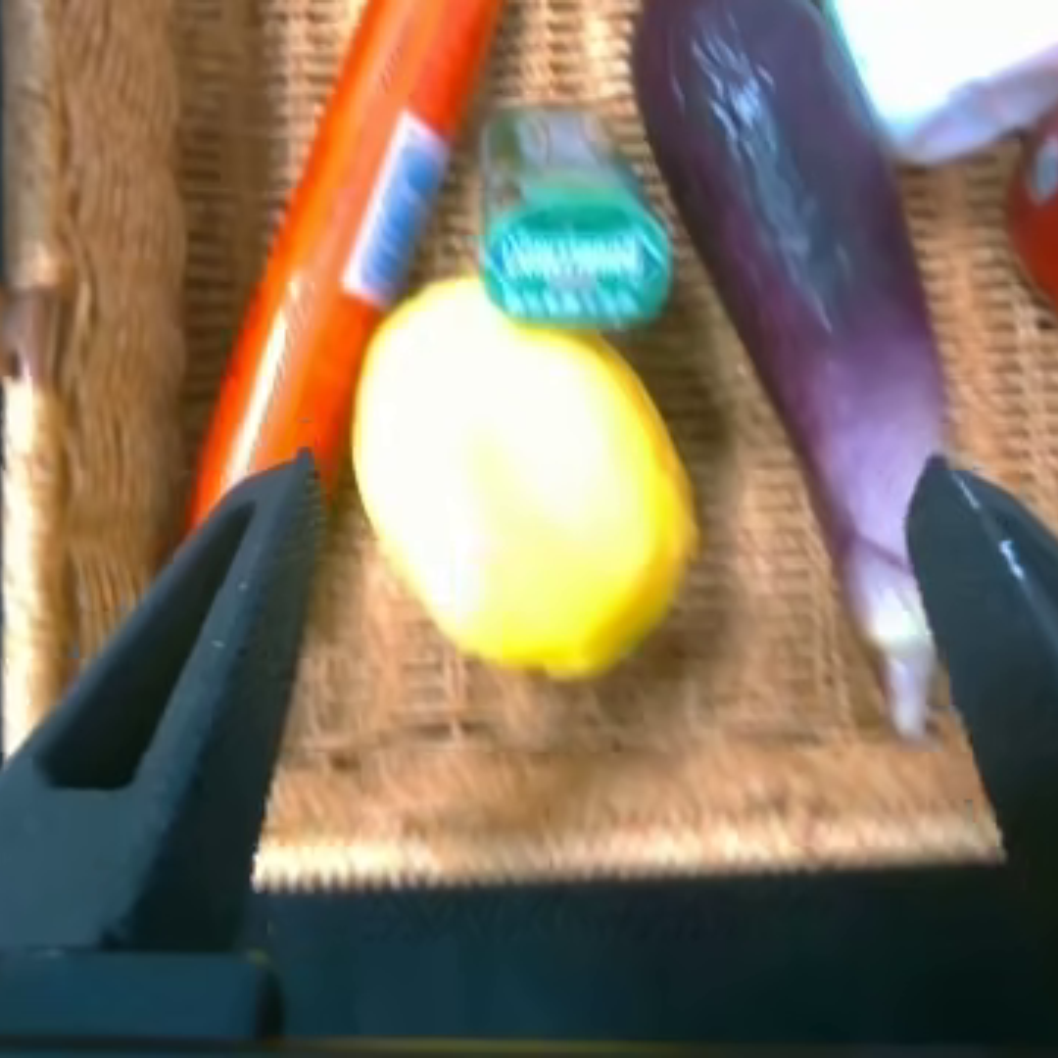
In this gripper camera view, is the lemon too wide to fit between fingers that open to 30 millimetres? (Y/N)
Y

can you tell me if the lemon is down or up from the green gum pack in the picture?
Down

